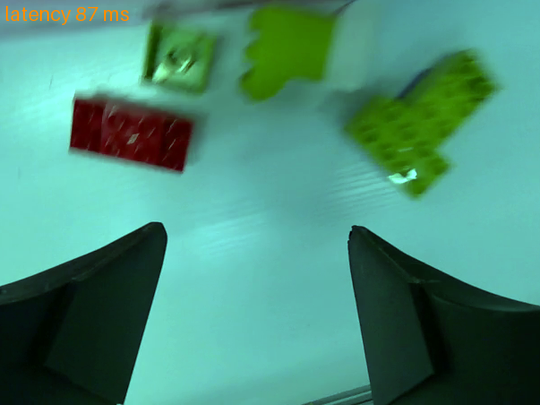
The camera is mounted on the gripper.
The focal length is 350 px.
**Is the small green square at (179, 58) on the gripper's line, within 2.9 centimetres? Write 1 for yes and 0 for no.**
0

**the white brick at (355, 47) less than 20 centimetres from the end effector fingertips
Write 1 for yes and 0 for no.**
1

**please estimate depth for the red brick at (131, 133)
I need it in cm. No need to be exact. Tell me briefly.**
About 19 centimetres from the camera.

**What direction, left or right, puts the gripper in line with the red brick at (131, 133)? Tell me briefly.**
Left for the red brick at (131, 133).

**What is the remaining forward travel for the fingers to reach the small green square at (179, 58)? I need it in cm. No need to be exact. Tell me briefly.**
9 centimetres forward.

